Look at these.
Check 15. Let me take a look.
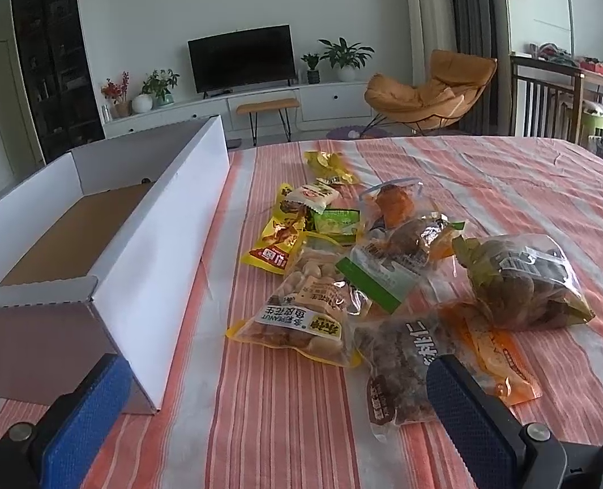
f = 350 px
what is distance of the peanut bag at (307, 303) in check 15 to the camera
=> I'd estimate 24 cm.
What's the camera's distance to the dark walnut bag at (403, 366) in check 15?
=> The camera is 19 cm from the dark walnut bag at (403, 366) in check 15.
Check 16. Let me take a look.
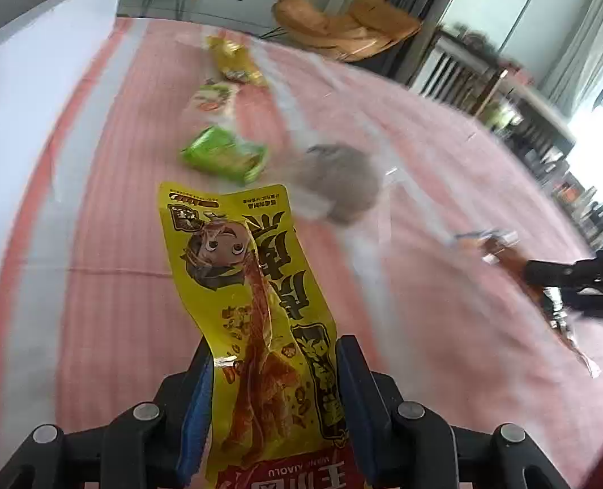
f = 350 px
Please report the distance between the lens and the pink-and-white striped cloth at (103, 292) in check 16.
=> It's about 14 cm away.
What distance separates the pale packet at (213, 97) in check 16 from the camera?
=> Roughly 28 cm.
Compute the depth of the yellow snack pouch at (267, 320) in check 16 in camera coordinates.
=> 11 cm or so.
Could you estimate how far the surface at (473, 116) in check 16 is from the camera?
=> I'd estimate 173 cm.
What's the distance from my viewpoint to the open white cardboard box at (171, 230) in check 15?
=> Approximately 27 cm.
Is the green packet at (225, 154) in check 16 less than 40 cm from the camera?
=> yes
